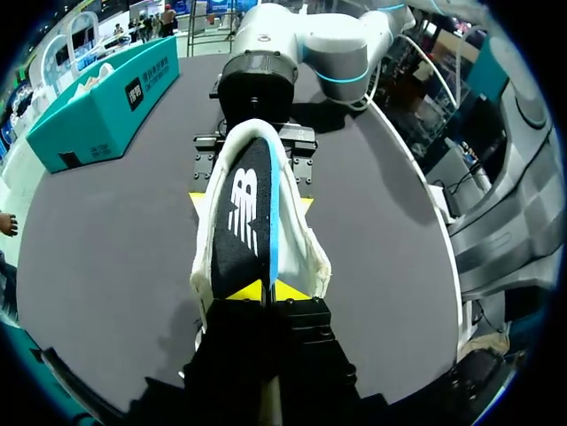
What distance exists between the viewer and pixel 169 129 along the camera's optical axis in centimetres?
27.7

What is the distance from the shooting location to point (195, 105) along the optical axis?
12.67 inches

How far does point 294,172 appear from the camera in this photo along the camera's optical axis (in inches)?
7.33

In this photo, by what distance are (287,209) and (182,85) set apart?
481mm

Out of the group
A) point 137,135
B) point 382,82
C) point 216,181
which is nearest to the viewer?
point 216,181

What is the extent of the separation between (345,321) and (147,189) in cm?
30.6

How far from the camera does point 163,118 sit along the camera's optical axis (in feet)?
0.955

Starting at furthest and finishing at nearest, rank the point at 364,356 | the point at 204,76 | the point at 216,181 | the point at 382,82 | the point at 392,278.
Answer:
1. the point at 382,82
2. the point at 204,76
3. the point at 392,278
4. the point at 364,356
5. the point at 216,181

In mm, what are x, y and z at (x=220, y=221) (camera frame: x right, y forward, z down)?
(-37, 117, 6)

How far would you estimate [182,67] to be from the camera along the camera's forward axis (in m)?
0.442

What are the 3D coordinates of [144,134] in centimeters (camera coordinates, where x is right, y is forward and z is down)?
(-24.8, 26.4, -14.6)

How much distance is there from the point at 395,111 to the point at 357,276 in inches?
114.82

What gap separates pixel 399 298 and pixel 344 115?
1.310 feet

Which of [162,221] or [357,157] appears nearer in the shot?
[162,221]

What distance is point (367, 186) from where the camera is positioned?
0.930 feet

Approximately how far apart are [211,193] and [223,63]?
24.57 inches

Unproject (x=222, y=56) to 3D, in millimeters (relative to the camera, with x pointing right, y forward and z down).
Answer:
(-213, 521, -609)

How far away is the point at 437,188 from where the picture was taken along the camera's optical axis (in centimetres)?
70.4

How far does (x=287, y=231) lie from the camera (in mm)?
132

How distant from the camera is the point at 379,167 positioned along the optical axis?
0.317 meters

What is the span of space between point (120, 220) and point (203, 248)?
185mm

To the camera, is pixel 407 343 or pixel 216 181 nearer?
pixel 216 181

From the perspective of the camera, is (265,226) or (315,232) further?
(315,232)
